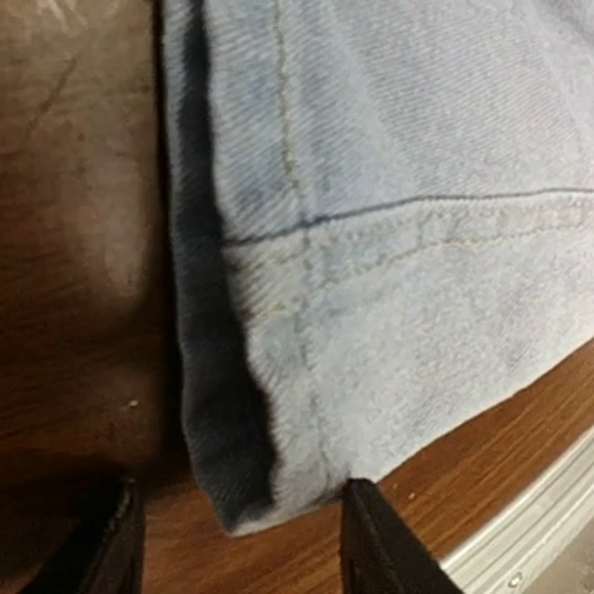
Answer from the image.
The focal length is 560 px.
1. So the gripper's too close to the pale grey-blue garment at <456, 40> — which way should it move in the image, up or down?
Down.
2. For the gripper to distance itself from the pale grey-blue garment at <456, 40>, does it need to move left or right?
Left.
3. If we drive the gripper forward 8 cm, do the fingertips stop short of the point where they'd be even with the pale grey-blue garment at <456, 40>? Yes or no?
No.
